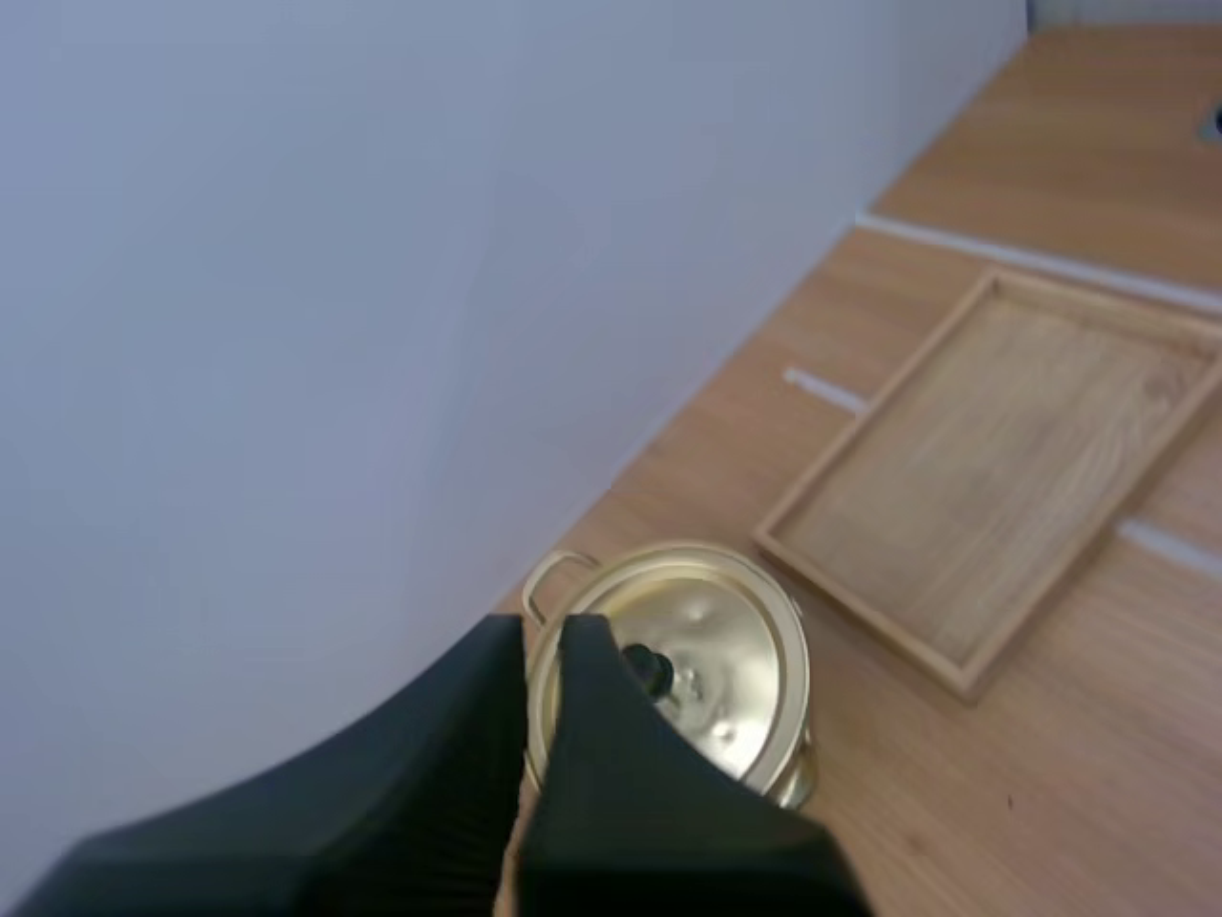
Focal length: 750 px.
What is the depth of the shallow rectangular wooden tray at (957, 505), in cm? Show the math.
Physical size ~ 16.1 cm
Edges: (905, 367), (1106, 528)
Size in the image = sqrt((1106 - 905)**2 + (528 - 367)**2) = 258 px
Depth = focal length * physical size / size in the image = 750 * 16.1 / 258 = 46.8 cm
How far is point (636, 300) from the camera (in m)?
0.537
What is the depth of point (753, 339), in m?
0.621
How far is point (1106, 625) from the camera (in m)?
0.383
